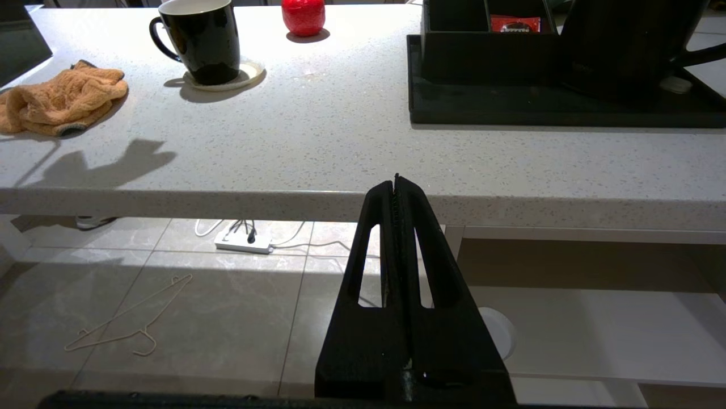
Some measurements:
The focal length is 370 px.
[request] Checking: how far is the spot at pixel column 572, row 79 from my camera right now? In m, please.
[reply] 0.433 m
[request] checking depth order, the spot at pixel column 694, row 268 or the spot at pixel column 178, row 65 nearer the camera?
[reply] the spot at pixel column 178, row 65
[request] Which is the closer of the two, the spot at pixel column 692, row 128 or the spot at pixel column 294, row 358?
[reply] the spot at pixel column 692, row 128
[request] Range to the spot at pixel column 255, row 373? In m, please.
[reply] 0.995 m
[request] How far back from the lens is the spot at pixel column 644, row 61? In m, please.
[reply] 0.388 m
